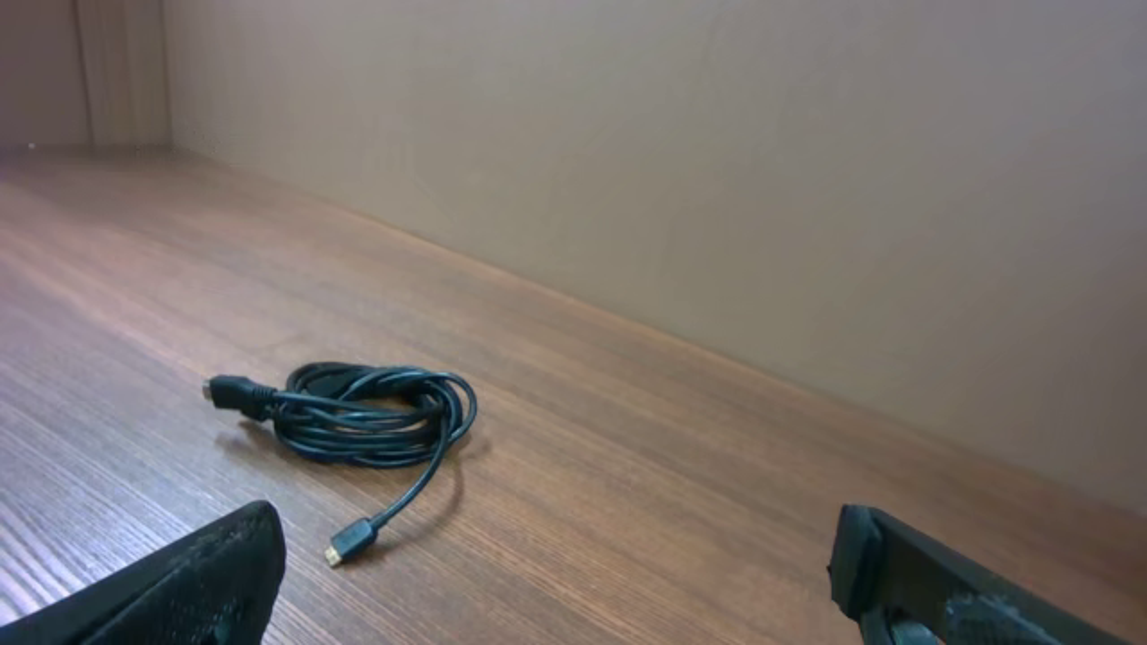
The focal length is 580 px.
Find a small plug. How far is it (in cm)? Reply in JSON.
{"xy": [355, 536], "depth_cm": 30.6}
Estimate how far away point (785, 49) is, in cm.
52.4
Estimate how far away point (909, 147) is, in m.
0.504
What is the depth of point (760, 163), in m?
0.562
